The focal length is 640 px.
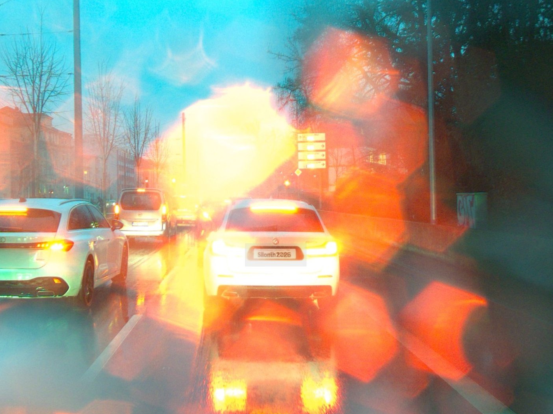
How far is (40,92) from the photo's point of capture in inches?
728

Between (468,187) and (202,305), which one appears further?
(468,187)

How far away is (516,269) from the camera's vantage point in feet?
36.0

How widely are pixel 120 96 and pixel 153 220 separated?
10794mm

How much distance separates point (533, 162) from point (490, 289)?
424 cm

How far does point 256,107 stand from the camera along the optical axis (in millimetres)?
40690

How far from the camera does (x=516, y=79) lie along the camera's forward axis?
39.3ft

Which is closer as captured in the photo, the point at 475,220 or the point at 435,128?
the point at 475,220

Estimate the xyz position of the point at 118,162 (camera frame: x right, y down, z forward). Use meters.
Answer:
(-5.03, -1.34, 20.13)

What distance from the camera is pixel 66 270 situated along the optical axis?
770 centimetres

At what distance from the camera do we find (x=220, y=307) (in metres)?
7.77

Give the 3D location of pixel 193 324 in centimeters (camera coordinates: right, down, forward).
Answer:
(-100, 135, 765)

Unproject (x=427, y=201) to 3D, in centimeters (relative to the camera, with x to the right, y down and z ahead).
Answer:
(489, -17, 2082)

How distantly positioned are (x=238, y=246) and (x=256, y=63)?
3375cm

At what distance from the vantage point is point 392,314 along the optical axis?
7974 mm

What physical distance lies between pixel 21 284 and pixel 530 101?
9.30 metres

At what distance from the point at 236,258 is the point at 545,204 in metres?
6.98

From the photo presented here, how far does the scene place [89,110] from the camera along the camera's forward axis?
2864cm

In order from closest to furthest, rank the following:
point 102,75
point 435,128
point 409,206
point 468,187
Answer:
point 435,128, point 468,187, point 409,206, point 102,75

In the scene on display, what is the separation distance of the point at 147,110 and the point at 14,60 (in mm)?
20344

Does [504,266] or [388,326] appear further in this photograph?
[504,266]

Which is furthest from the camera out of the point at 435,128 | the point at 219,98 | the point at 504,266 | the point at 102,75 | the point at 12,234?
the point at 219,98

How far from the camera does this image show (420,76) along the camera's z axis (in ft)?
64.6
